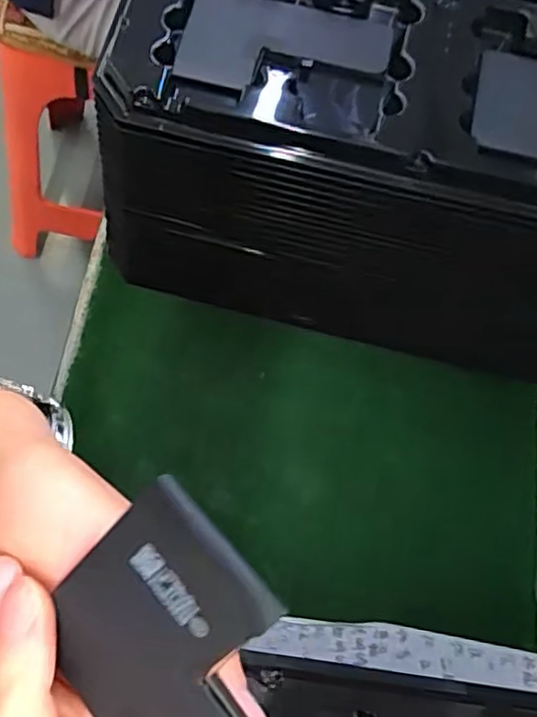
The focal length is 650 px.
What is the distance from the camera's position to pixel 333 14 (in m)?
0.339

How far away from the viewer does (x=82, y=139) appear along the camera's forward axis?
4.626 feet

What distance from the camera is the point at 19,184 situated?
1113 mm

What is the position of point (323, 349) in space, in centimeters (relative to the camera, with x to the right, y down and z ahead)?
(3.1, -0.2, 42.8)

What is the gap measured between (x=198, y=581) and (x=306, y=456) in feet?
0.874

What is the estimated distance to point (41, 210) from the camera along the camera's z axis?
3.776 feet

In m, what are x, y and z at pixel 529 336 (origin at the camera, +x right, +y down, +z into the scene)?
(0.141, -0.008, 0.398)

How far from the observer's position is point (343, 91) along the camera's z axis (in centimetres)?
32.9

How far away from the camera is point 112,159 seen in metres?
0.328

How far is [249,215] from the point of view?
13.79 inches

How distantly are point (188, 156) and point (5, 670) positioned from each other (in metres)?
0.248

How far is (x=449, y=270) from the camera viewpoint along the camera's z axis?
36.1 centimetres

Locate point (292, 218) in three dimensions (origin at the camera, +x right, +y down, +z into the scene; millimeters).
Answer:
(8, -68, 347)

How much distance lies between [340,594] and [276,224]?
204 mm

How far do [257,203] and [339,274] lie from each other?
0.224 feet

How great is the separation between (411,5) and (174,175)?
13.5 centimetres

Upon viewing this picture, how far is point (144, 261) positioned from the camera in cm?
40.4
